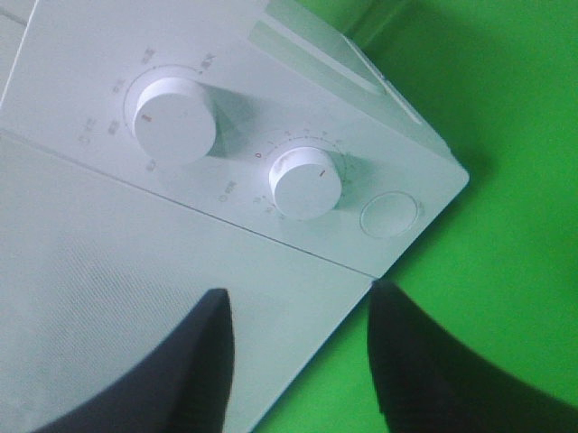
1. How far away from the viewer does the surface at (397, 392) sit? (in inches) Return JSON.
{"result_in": 3.8}
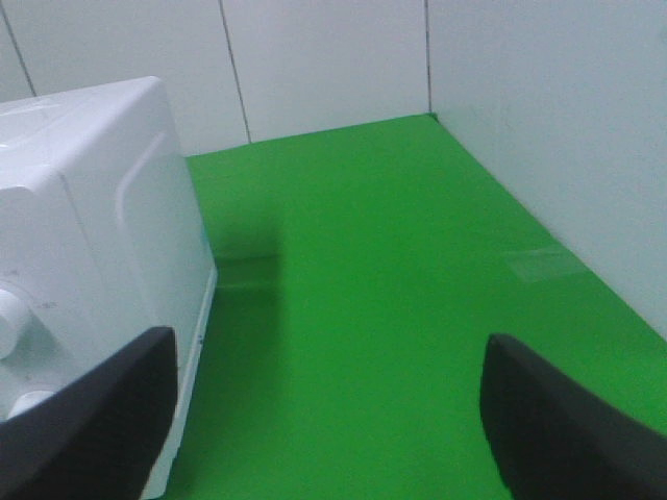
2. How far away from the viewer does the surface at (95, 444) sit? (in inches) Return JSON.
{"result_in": 3.1}
